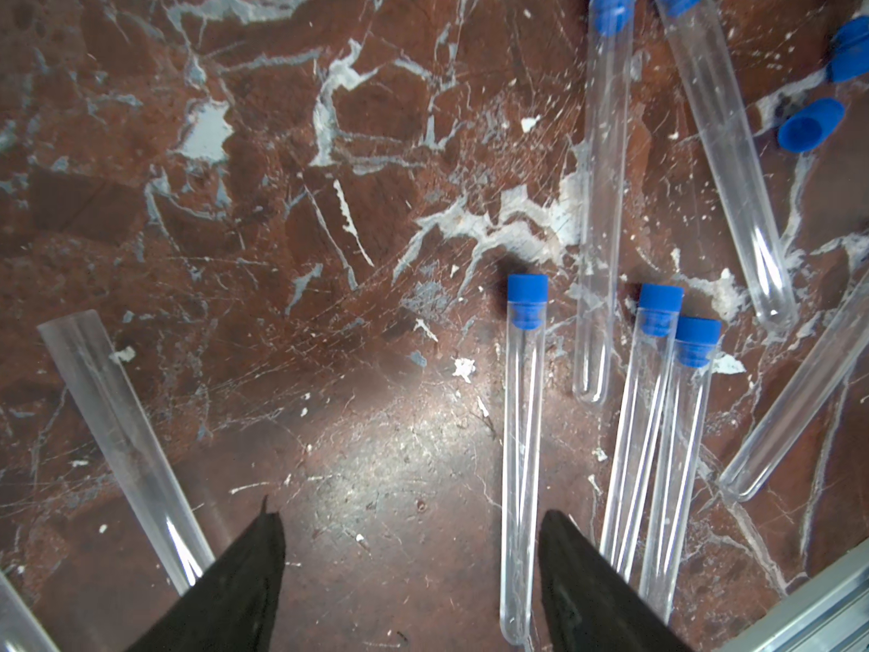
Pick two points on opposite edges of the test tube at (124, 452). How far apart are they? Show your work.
Physical size ≈ 1.9 cm
Endpoints: (107, 461), (155, 437)
Size in pixels = √((155 - 107)² + (461 - 437)²) = 54 px
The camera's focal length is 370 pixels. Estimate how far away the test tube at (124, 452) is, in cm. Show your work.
Distance = focal length × physical size / size in pixels = 370 × 1.9 / 54 = 13.0 cm
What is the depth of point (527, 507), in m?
0.171
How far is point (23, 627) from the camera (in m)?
0.137
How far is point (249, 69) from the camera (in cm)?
12.4
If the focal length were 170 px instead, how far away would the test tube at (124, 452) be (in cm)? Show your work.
Distance = focal length × physical size / size in pixels = 170 × 1.9 / 54 = 6.0 cm
